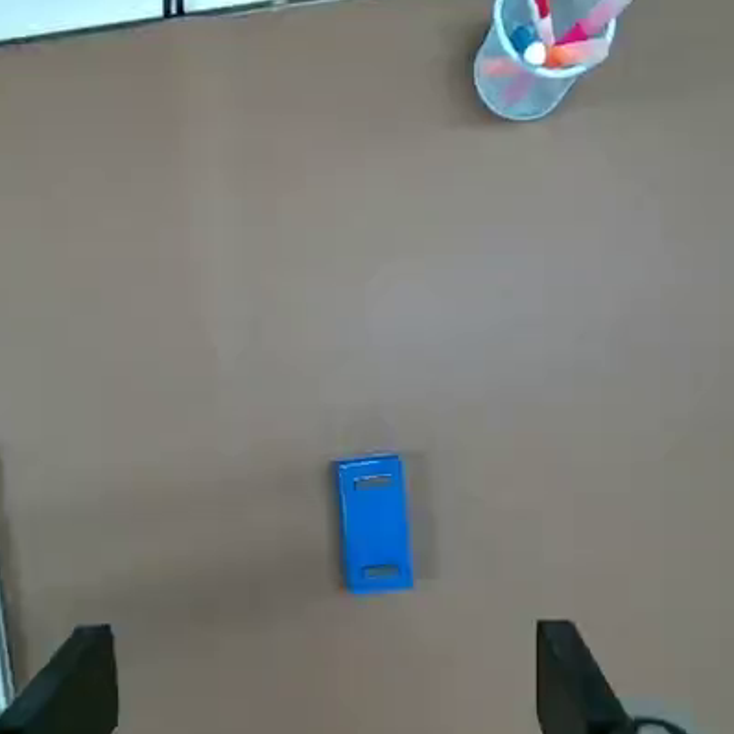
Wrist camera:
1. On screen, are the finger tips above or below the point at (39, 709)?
Above
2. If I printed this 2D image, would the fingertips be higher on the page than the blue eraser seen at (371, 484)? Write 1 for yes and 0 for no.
0
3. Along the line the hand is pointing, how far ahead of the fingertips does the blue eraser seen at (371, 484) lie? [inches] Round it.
About 16 inches
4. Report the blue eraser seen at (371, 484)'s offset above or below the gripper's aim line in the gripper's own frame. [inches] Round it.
3 inches down
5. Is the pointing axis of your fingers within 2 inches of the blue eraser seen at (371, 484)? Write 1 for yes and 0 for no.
0
